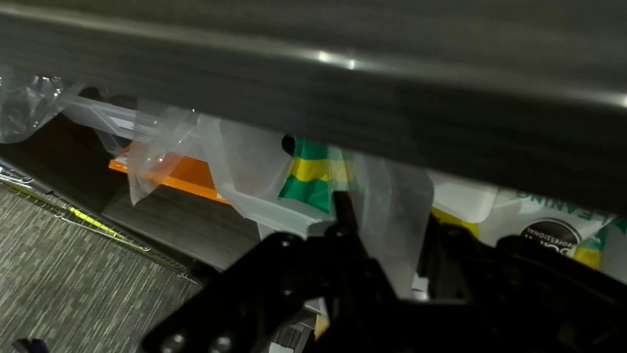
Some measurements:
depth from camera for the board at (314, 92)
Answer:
65 millimeters
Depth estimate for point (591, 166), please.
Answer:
52 millimeters
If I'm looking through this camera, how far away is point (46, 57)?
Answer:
102 millimeters
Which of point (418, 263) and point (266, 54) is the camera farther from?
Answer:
point (418, 263)
